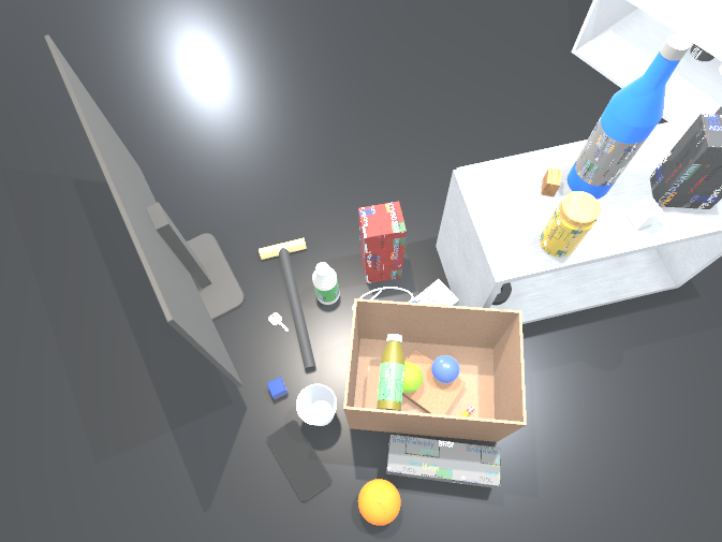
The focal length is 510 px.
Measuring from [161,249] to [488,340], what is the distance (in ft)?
2.179

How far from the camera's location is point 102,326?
3.766 feet

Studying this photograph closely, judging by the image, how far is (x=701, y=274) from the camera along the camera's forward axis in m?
1.165

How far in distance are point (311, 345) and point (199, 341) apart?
38.5 cm

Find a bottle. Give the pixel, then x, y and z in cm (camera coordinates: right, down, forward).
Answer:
(325,283), at (-7.5, 2.7, 106.5)

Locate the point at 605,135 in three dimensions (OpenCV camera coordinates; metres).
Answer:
(0.377, -0.208, 0.790)

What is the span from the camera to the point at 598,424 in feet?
3.368

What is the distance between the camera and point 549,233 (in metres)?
0.827

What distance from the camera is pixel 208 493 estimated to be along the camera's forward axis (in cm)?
98.8

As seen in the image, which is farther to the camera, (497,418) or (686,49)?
(497,418)

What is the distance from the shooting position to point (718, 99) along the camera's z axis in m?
1.372

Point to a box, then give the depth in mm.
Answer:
(710, 160), 785 mm

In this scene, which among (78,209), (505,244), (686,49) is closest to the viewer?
(686,49)

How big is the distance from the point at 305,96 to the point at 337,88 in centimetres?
9.3

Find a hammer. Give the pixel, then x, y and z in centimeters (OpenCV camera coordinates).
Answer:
(293, 294), at (-15.3, 5.4, 114.2)

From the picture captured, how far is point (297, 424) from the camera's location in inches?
40.71

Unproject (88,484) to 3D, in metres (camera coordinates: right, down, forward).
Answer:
(-0.549, 0.430, 1.001)

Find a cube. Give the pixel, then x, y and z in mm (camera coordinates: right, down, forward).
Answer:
(277, 387), at (-174, 244, 1045)

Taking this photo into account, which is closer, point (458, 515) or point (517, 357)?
point (517, 357)

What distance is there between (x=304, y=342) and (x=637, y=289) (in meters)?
0.751

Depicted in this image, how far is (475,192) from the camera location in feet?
3.039
